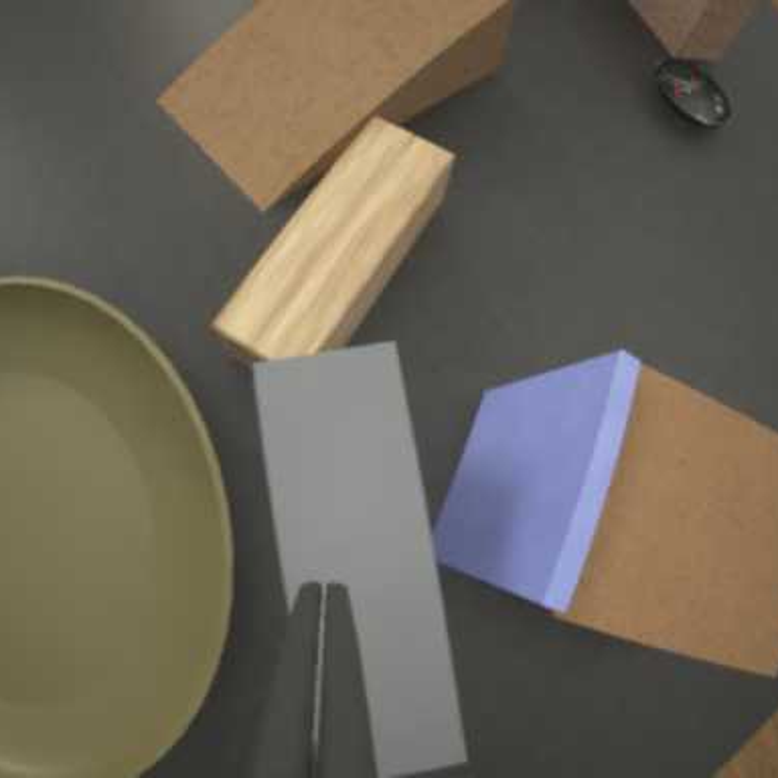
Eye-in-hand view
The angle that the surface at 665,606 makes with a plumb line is 90°.
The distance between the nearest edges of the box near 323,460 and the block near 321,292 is 6 millimetres.
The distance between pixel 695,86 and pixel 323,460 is 381 millimetres.
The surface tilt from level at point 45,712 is 15°.
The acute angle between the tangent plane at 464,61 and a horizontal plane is 90°.
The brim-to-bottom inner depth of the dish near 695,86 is 10 millimetres.
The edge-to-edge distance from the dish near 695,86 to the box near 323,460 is 279 millimetres.
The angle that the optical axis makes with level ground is 76°.
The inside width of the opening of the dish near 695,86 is 62 millimetres.
